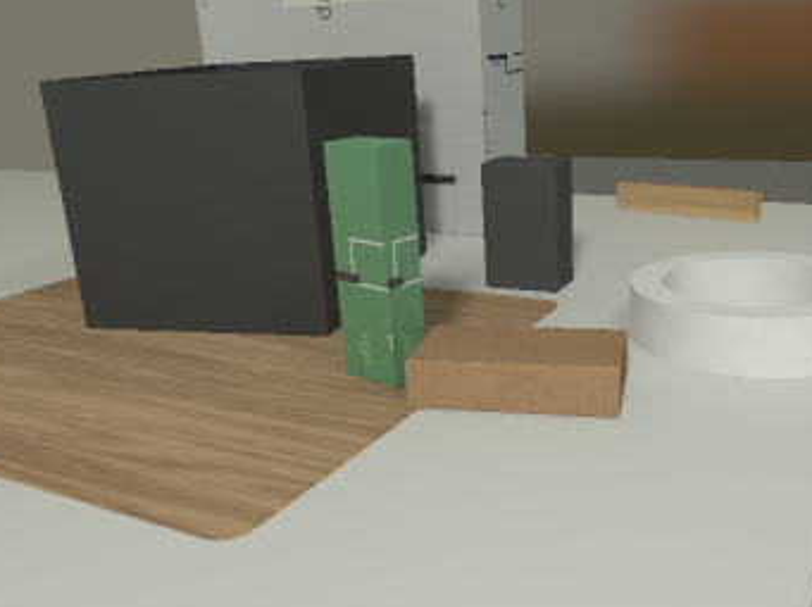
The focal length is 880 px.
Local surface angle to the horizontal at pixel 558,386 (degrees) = 90
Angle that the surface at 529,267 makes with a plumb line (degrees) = 0
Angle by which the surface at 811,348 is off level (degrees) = 90
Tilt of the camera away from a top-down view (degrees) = 73
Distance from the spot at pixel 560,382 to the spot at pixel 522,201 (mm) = 165
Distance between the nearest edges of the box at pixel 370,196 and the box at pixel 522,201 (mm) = 118
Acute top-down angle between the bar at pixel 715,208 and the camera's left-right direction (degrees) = 44
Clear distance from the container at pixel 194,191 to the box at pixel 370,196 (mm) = 45
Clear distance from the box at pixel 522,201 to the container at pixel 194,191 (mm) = 55
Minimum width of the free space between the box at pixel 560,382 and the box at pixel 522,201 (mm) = 111
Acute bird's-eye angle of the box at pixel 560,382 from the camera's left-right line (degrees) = 17
